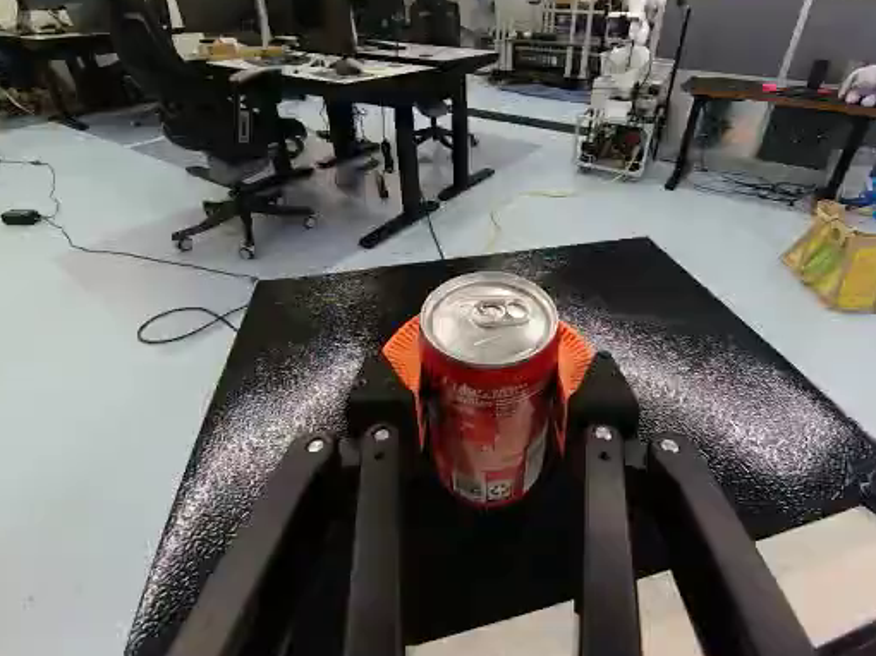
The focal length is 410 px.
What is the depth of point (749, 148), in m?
2.884
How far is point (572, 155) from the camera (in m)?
3.333
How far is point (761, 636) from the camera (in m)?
0.077
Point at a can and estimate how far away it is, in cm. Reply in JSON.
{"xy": [486, 321], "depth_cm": 16.5}
